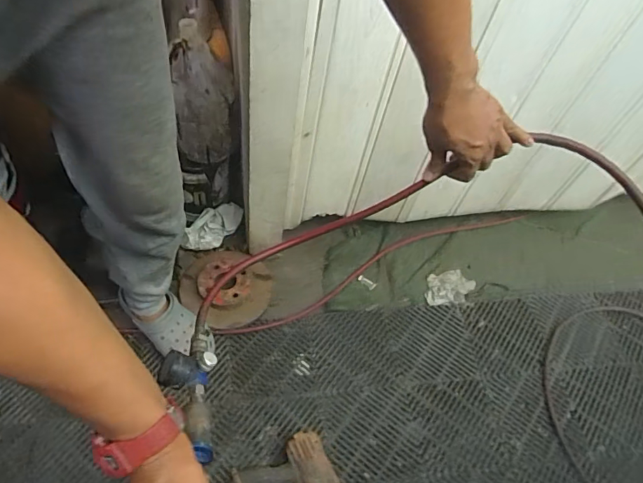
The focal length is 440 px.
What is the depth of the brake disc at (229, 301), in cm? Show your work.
Endpoints: (178, 289), (272, 289)
Real size ≈ 23.7 cm
Size in pixels = 272 - 178 = 94 px
Depth = focal length * real size / size in pixels = 440 * 23.7 / 94 = 110.9 cm
